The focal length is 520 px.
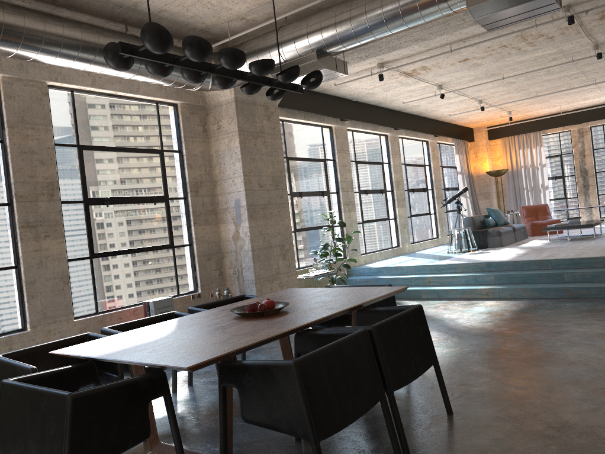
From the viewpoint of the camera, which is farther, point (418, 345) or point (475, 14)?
point (475, 14)

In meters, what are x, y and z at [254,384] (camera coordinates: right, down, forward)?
(-0.24, 0.78, 2.61)

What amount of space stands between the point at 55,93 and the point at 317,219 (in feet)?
16.0

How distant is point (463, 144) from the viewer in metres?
15.1

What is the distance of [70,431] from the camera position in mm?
2301

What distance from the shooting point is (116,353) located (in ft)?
9.78

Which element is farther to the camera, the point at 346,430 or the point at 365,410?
the point at 346,430

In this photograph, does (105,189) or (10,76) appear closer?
(10,76)

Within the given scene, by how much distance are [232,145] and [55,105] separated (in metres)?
2.23

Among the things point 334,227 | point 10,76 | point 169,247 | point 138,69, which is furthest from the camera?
point 334,227

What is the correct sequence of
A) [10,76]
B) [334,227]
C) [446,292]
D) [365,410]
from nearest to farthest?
[365,410] → [10,76] → [446,292] → [334,227]

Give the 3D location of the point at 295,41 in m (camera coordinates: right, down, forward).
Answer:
(-0.08, -2.02, 5.71)

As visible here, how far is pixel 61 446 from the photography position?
2.31 meters

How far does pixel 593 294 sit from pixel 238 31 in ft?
18.4

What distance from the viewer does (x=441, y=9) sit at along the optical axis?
485 cm

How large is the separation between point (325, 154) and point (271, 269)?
3226 mm

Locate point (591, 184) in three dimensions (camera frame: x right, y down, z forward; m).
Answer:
(7.88, -1.16, 14.34)

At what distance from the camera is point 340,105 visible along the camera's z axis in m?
9.77

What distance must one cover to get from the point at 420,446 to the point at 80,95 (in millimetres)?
5090

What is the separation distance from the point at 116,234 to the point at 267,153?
2.40m

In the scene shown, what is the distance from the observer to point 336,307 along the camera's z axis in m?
3.72

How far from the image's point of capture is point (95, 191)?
5.96m

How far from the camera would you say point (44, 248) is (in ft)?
17.6
